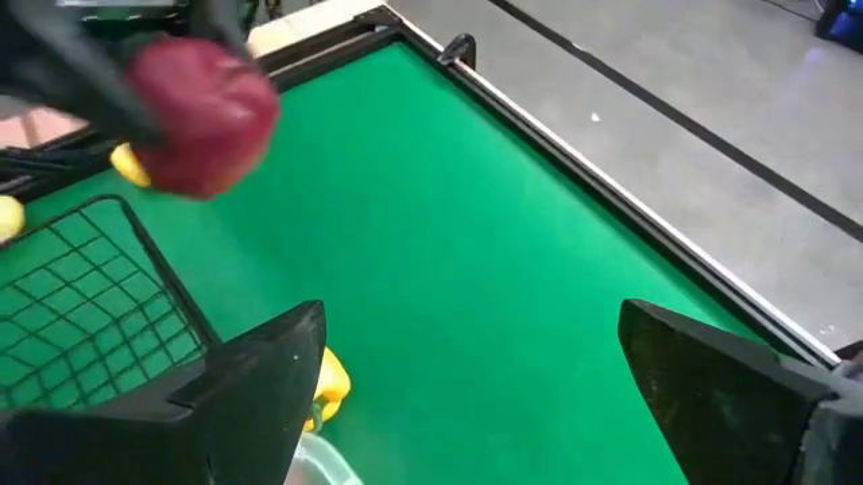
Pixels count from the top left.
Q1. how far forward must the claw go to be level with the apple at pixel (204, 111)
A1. 9.7 centimetres.

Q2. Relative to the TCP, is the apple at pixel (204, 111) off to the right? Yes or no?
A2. No.

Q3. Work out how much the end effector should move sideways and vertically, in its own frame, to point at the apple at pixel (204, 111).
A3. 11.1 centimetres left, 4.3 centimetres up.

